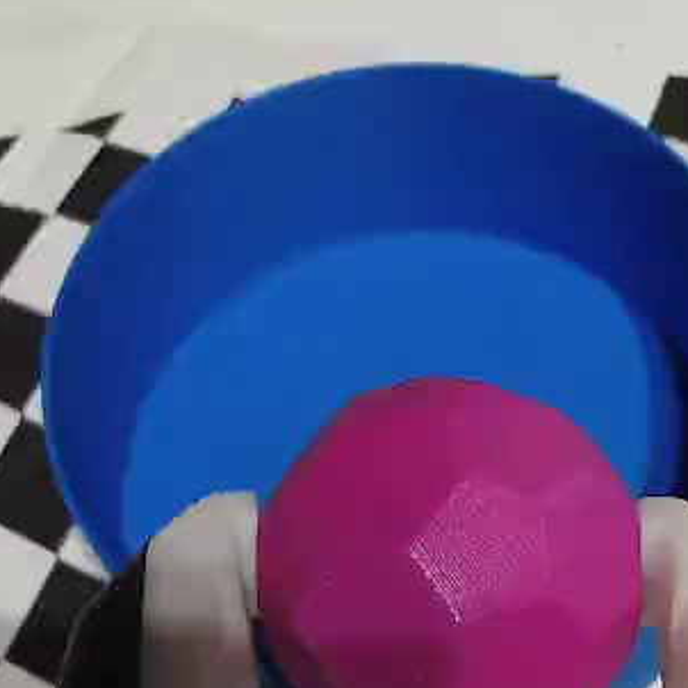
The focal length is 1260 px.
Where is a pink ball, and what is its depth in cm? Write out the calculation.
Position in the image: (452, 538)
Edges: (260, 570), (639, 570)
Apparent size = 639 - 260 = 379 px
Real size ≈ 3.6 cm
Distance = focal length * real size / apparent size = 1260 * 3.6 / 379 = 12.0 cm
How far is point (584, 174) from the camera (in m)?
0.20
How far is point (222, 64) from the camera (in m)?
0.25
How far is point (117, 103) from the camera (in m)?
0.25
